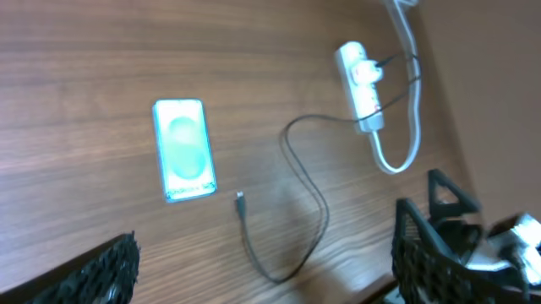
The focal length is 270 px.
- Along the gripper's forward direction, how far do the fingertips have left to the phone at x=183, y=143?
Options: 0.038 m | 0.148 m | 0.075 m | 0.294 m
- 0.294 m
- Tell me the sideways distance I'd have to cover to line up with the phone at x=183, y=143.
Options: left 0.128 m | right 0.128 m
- left 0.128 m
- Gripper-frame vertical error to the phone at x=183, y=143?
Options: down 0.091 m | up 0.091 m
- down 0.091 m
